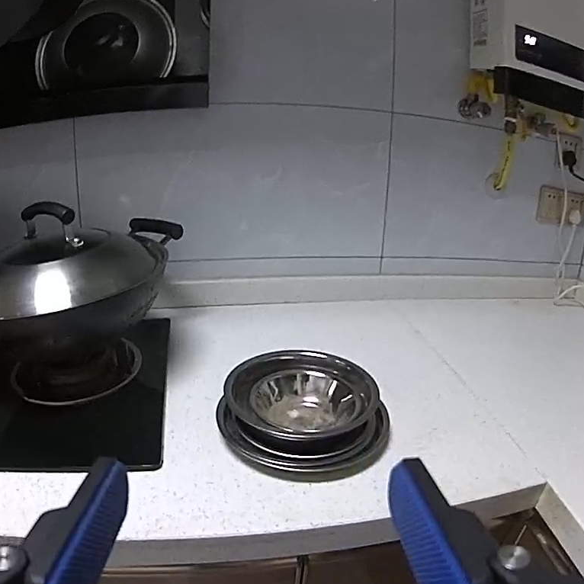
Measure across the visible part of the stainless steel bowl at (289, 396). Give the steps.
True size ~ 17.3 cm
Edge pixels: (228, 400), (378, 393)
Size in pixels = sqrt((378 - 228)**2 + (400 - 393)**2) = 150 px
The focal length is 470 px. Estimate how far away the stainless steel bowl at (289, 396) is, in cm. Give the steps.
Depth = focal length * true size / size in pixels = 470 * 17.3 / 150 = 54.2 cm
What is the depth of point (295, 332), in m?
0.79
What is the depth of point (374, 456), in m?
0.51
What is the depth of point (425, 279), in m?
0.93
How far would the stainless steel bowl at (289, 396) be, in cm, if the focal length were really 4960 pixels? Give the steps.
Depth = focal length * true size / size in pixels = 4960 * 17.3 / 150 = 572.1 cm
